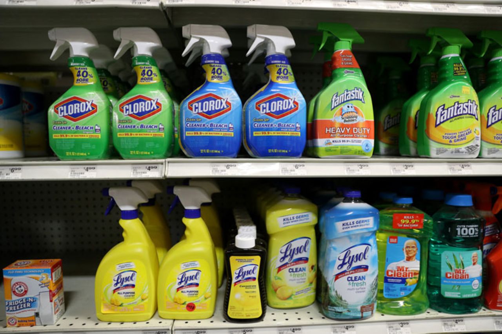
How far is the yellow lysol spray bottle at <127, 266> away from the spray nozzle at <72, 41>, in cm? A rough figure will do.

Straight line: 47 cm.

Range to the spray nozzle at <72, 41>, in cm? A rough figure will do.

It's 75 cm away.

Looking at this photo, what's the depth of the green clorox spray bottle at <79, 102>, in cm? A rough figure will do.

Depth: 74 cm.

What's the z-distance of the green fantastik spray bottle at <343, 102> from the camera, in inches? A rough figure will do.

Its depth is about 30 in.

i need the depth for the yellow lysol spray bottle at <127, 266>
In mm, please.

It's roughly 754 mm from the lens.

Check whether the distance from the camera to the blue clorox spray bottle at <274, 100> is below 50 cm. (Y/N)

N

